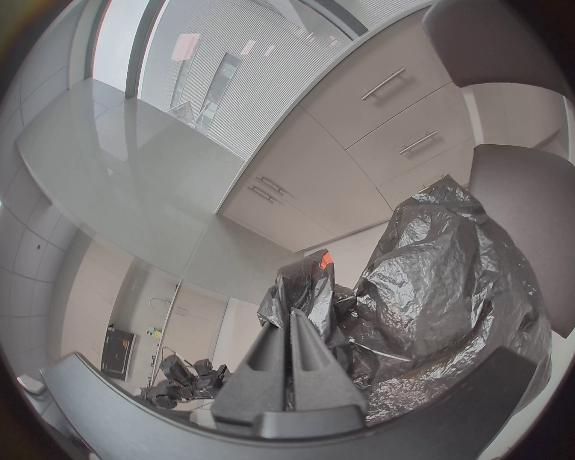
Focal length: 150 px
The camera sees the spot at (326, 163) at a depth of 54.9 cm.
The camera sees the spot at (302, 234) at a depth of 101.0 cm.
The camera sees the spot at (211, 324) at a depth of 187.0 cm.
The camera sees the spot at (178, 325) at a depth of 160.0 cm.
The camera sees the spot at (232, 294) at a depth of 84.3 cm.
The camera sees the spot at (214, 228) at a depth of 90.9 cm.
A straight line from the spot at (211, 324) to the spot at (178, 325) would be 46.4 cm long.
